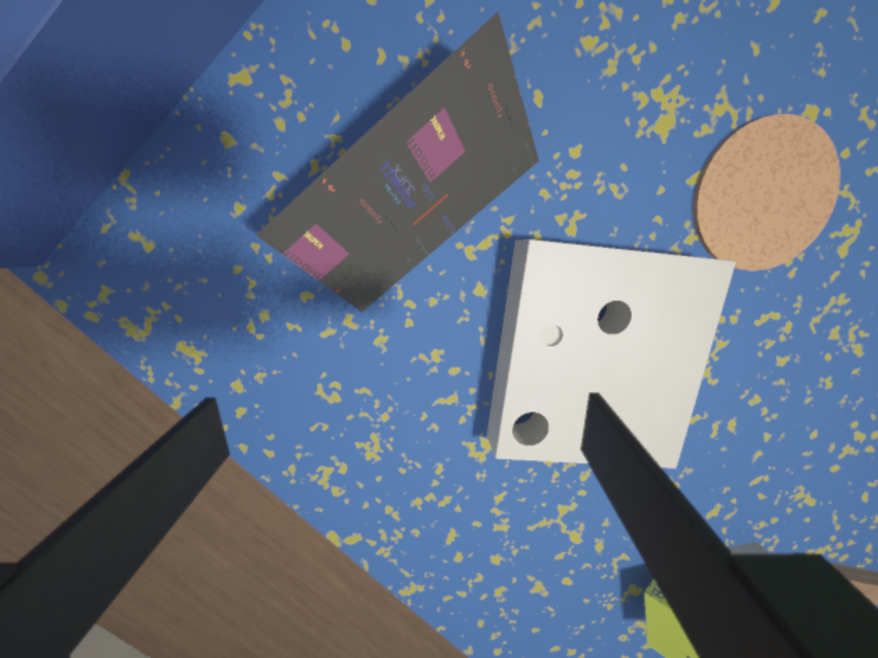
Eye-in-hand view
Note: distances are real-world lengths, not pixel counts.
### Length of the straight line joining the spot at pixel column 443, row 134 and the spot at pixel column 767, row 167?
21.2 centimetres.

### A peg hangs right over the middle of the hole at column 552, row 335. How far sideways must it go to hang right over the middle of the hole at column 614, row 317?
3.9 centimetres.

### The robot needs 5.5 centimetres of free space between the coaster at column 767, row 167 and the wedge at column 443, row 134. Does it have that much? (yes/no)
Yes.

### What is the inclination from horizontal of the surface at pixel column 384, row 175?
41 deg.

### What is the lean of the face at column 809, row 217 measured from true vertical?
90 deg.

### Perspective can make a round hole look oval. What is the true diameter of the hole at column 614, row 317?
2.2 centimetres.

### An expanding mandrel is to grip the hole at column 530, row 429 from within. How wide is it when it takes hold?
2.5 centimetres.

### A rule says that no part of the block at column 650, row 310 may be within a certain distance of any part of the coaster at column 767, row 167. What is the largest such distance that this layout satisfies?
0.7 centimetres.

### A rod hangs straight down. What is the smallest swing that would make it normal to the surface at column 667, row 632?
57 deg.

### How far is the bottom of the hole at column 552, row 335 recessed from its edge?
0.4 centimetres.

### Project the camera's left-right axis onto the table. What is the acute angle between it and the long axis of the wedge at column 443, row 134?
40 deg.

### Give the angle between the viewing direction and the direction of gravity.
14 deg.

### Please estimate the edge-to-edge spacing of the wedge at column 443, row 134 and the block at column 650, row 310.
2.8 centimetres.

